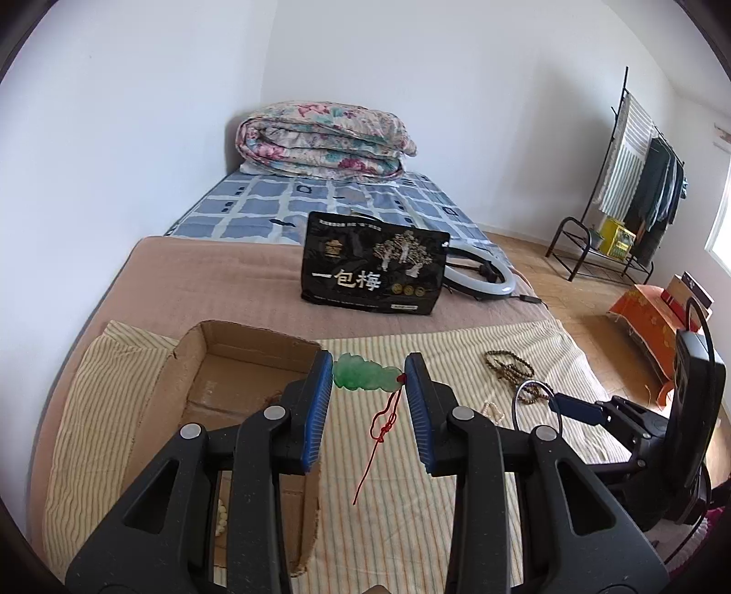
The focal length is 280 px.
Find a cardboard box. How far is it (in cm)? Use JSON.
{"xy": [224, 372], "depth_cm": 31.4}
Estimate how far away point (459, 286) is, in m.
0.562
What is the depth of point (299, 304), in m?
0.460
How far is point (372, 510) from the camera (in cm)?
22.4
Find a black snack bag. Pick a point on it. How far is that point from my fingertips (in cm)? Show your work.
Where the fingertips would meet: pixel (366, 361), depth ≈ 13.1 cm
Black snack bag: pixel (359, 262), depth ≈ 45.1 cm
Ahead = object depth - fingertip depth = 45.1 - 13.1 = 32.0 cm
Right of the fingertips ≈ -1.1 cm
Down from the fingertips ≈ -7.5 cm
Distance = sqrt(ahead^2 + right^2 + down^2) = sqrt(32.0^2 + (-1.1)^2 + (-7.5)^2) = 32.9 cm
